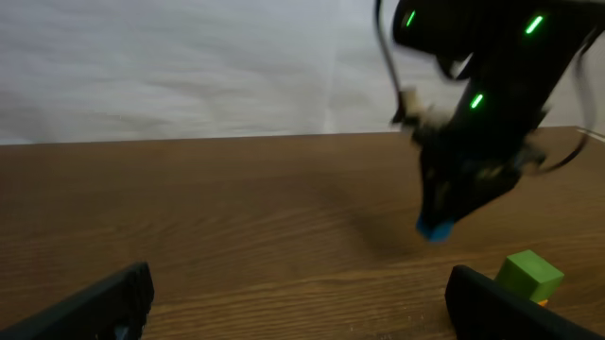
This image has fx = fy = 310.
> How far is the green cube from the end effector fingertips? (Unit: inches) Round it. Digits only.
8
